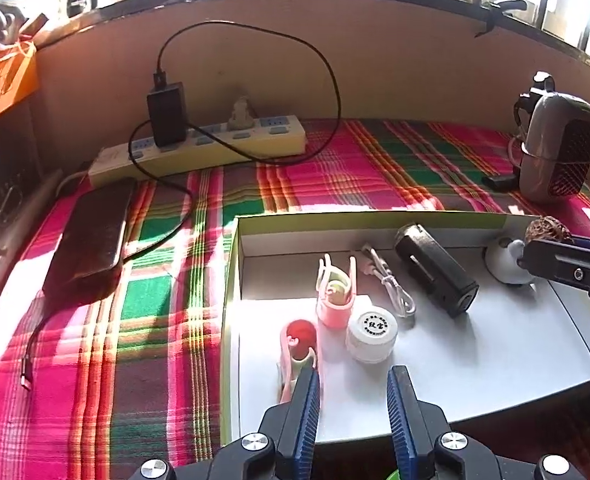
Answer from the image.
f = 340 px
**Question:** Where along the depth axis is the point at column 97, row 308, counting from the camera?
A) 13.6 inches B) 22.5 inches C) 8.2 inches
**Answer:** C) 8.2 inches

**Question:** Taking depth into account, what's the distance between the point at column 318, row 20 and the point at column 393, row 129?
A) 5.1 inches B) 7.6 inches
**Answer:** B) 7.6 inches

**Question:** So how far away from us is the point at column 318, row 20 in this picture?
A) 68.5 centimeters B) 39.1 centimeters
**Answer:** B) 39.1 centimeters

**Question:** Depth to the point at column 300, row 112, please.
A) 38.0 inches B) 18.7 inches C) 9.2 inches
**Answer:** B) 18.7 inches

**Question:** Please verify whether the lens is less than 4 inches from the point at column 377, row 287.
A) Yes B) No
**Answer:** B) No

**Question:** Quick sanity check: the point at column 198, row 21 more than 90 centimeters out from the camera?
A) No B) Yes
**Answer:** A) No

